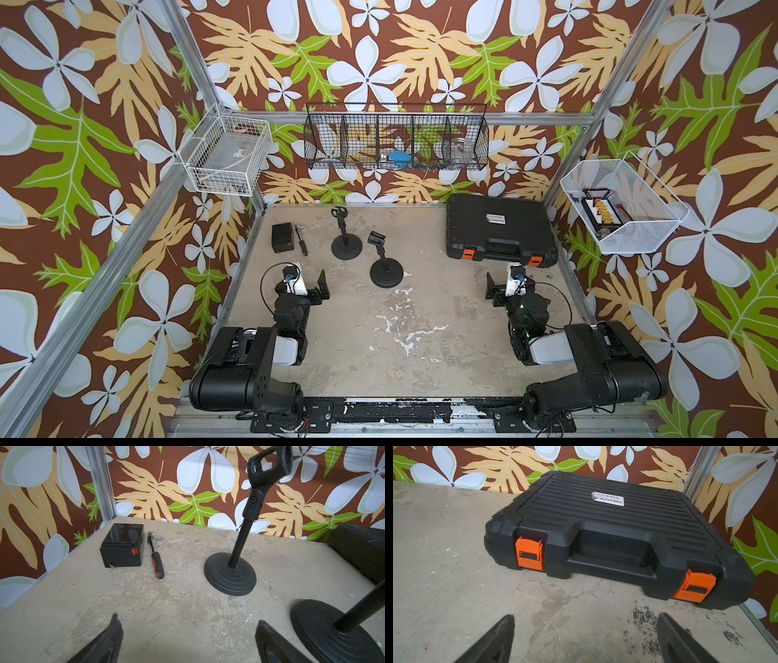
approach-axis distance from the gripper tips to the closed black tool case at 616,538: 144 mm
the closed black tool case at 616,538 left-right relation to gripper: Right
